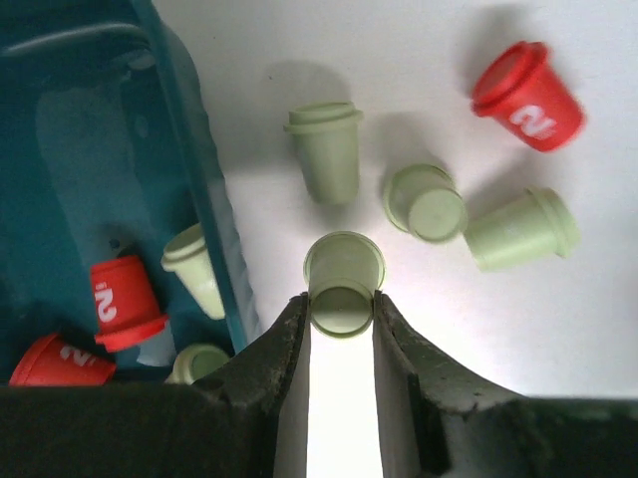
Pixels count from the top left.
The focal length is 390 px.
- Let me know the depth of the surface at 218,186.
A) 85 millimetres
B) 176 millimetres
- B) 176 millimetres
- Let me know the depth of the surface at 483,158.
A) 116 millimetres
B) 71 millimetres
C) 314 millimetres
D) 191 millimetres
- D) 191 millimetres
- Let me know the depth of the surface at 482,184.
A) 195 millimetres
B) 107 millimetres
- A) 195 millimetres
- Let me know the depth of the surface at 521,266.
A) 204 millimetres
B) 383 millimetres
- A) 204 millimetres
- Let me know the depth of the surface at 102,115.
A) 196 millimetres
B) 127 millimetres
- A) 196 millimetres
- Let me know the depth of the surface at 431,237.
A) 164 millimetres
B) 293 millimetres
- A) 164 millimetres
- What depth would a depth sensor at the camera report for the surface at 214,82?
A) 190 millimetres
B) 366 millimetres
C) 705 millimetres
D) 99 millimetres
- A) 190 millimetres
